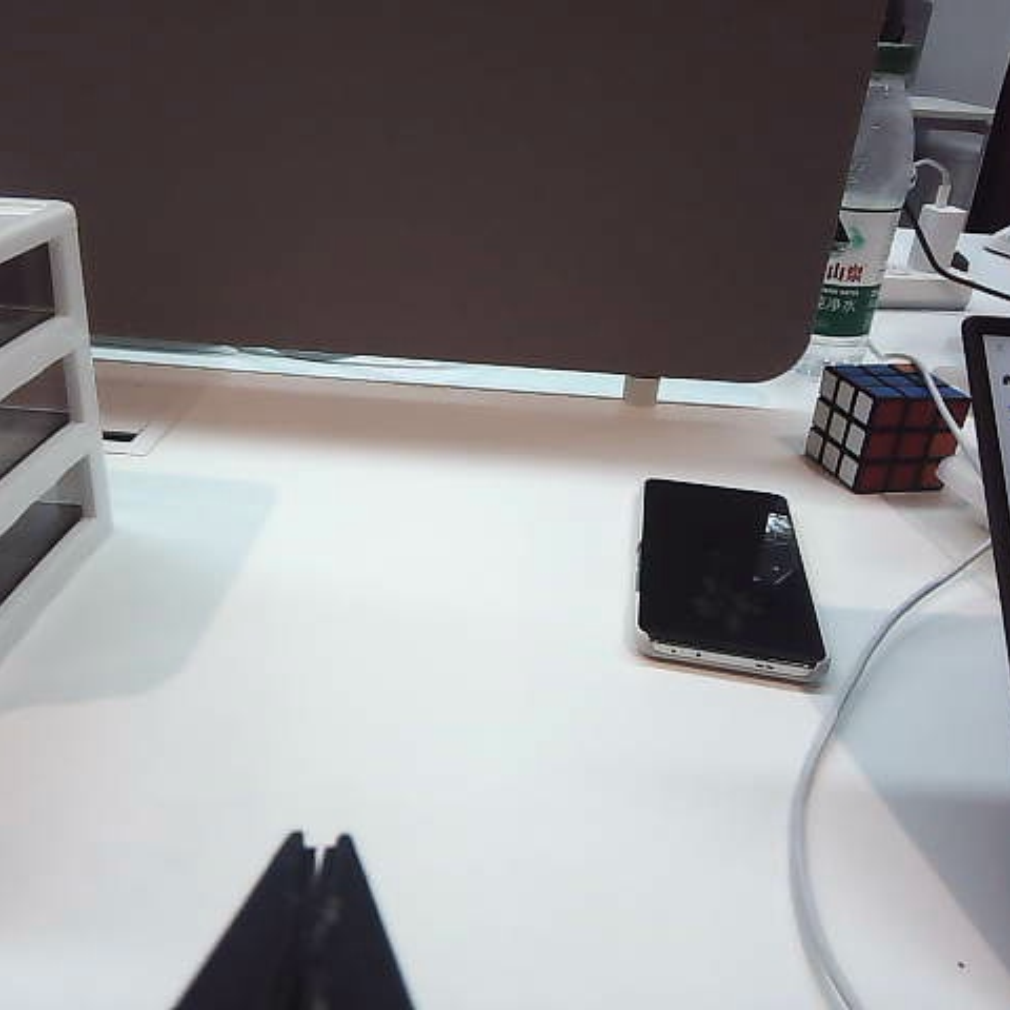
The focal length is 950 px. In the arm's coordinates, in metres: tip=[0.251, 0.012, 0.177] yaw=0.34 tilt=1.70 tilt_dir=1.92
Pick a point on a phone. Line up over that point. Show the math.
Phone: at (726, 575)
Going straight down, the gripper lands: below the picture
Error right in the picture ≈ 0.156 m
Error up in the picture ≈ 0.329 m
Picture right, in the arm's axes = (cos(yaw), sin(yaw)) = (cos(0.34), sin(0.34)) = (0.943, 0.333)
Picture up, in the arm's axes = (-sin(yaw), cos(yaw)) = (-0.333, 0.943)
Move = error right × picture right + error up × picture up = 0.156 × (0.943, 0.333) + 0.329 × (-0.333, 0.943) = (0.038, 0.362) m
New position = tip + move = (0.251, 0.012) + (0.038, 0.362) = (0.289, 0.374) m
Length of the move = √(0.038² + 0.362²) = 0.364 m
Lined up before the move (within 0.02 m)? 0.364 ≥ 0.02, so no
